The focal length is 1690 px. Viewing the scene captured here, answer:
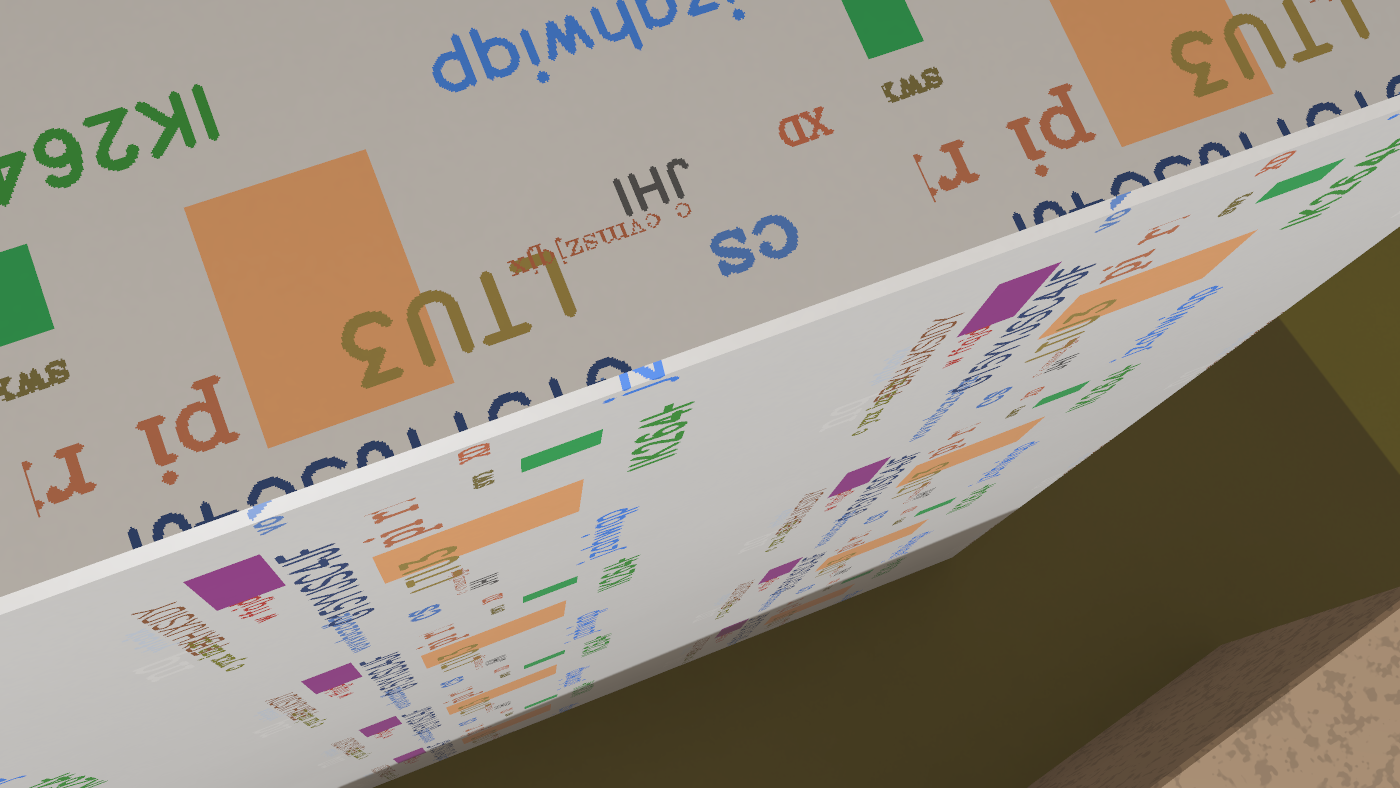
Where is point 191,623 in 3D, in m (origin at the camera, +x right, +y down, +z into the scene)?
(-0.036, 0.016, 0.120)

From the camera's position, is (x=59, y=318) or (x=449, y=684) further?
(x=449, y=684)

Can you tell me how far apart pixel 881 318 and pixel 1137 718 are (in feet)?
0.736

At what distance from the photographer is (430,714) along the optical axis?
9.27 inches

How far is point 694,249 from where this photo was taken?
107 millimetres

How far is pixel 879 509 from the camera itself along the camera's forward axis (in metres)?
0.215

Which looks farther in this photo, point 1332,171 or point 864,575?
point 864,575

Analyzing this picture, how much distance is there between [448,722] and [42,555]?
16.2 centimetres

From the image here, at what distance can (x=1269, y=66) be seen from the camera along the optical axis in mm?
115

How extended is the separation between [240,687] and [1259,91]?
101 mm

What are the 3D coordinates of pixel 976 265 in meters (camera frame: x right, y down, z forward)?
(0.018, -0.008, 0.111)

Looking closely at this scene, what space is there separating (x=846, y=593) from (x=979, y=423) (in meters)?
0.145

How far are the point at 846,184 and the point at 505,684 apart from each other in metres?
0.143

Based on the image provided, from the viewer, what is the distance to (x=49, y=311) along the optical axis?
102mm

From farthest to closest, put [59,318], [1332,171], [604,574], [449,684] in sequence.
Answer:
[449,684]
[604,574]
[1332,171]
[59,318]

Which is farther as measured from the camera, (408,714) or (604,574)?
(408,714)

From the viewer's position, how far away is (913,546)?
28.2 centimetres

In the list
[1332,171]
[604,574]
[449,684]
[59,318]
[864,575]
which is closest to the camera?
[59,318]

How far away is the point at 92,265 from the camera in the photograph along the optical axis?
0.103m

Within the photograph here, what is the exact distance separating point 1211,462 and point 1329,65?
0.244m

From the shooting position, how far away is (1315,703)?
0.250 metres

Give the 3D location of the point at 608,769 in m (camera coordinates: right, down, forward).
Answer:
(-0.017, 0.071, 0.320)

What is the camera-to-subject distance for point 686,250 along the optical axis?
0.107m
